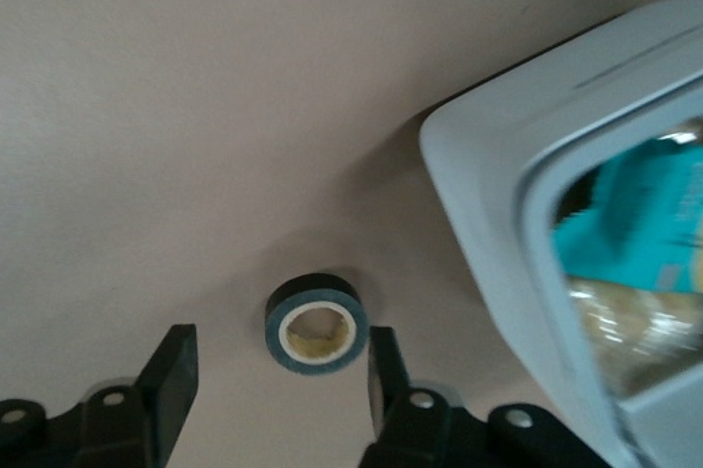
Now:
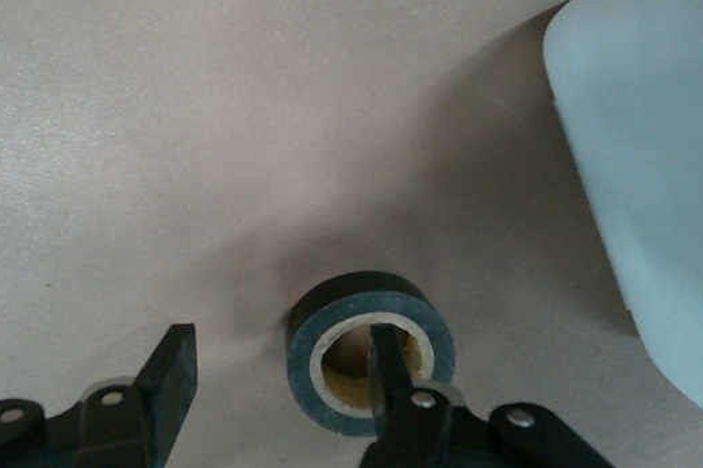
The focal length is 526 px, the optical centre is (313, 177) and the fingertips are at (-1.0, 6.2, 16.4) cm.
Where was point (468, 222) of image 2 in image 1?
[376, 239]
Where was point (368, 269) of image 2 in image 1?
[313, 272]
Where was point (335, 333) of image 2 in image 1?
[294, 314]
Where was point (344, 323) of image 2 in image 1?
[299, 308]
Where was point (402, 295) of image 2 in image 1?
[335, 291]
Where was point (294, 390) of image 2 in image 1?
[269, 348]
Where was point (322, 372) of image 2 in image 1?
[287, 336]
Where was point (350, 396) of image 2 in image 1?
[306, 351]
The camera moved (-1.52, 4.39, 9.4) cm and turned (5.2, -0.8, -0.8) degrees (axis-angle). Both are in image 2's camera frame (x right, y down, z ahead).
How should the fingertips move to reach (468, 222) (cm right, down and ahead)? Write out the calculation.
Same point in image 1: (376, 239)
Lens distortion: small
With the camera's turn undone = (376, 239) rotated by (-5.2, 0.8, 0.8) degrees = (383, 289)
Shift in x = 383 - 468 = -85 px
Pixels from centre = 383 - 313 = 70 px
Depth = (focal length * move right - pixels from centre * move ahead) / shift = (526 * (-1.52) - 70 * 9.4) / (-85) = (-799.52 - 658) / (-85) = -1457.52 / (-85) = 17.1 cm
Right of the camera = (x - centre x) * depth / focal length = (468 - 313) * 17.1 / 526 = 5.0 cm
Down from the camera = (y - centre y) * depth / focal length = (222 - 177) * 17.1 / 526 = 1.5 cm
Offset = (right, down, depth) - fingertips = (5.0, 1.5, 17.1) - (-1.0, 6.2, 16.4) = (6.0, -4.7, 0.7) cm
Is that point where the fingertips would close? no
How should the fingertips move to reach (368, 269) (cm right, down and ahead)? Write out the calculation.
Same point in image 1: (313, 272)
Lens distortion: small
With the camera's turn undone = (313, 272) rotated by (-5.2, 0.8, 0.8) degrees = (319, 322)
Shift in y = 322 - 269 = 53 px
Pixels from centre = 322 - 177 = 145 px
Depth = (focal length * move down - pixels from centre * move ahead) / shift = (526 * 4.39 - 145 * 9.4) / 53 = (2309.14 - 1363) / 53 = 946.14 / 53 = 17.9 cm
Right of the camera = (x - centre x) * depth / focal length = (368 - 313) * 17.9 / 526 = 1.9 cm
Down from the camera = (y - centre y) * depth / focal length = (269 - 177) * 17.9 / 526 = 3.1 cm
Offset = (right, down, depth) - fingertips = (1.9, 3.1, 17.9) - (-1.0, 6.2, 16.4) = (2.9, -3.1, 1.5) cm
Is that point where the fingertips would close? no
